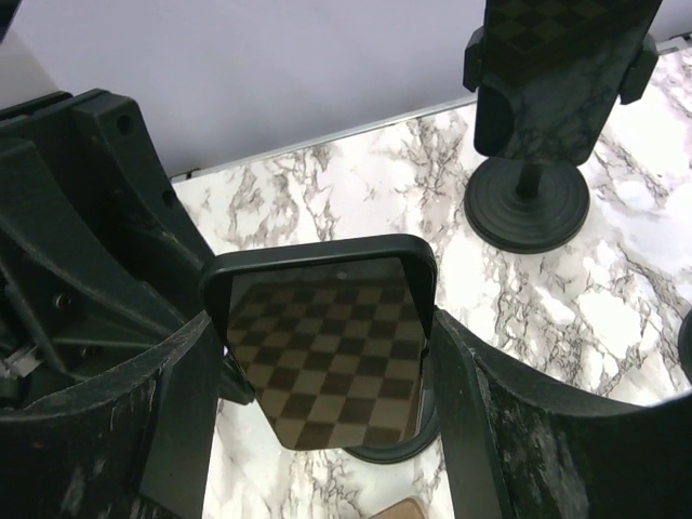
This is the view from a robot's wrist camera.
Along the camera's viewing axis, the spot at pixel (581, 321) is 356 millimeters out.
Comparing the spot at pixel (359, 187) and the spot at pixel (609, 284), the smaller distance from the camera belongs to the spot at pixel (609, 284).
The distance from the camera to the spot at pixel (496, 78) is 230 millimeters.
